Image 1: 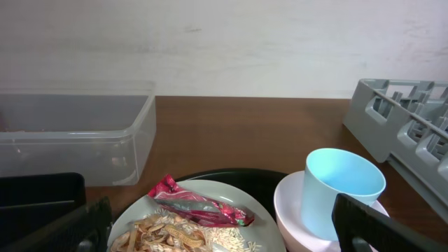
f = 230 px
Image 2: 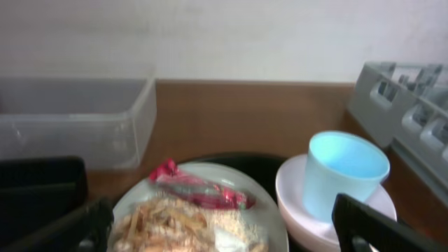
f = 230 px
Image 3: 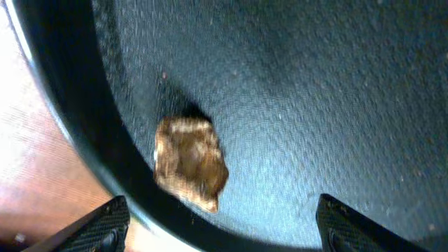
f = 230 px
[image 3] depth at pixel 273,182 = 146 millimetres
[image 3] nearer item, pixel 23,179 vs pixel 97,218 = Pixel 97,218
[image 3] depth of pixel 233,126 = 119 millimetres
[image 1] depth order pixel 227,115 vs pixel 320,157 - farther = Pixel 227,115
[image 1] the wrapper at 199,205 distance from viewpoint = 270 millimetres
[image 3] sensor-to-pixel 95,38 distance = 90 millimetres
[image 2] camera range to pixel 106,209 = 91 millimetres
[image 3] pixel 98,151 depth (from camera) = 104 millimetres
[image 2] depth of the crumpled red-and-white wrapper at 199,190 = 269 millimetres
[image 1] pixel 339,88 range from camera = 632 millimetres
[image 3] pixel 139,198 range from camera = 121 millimetres
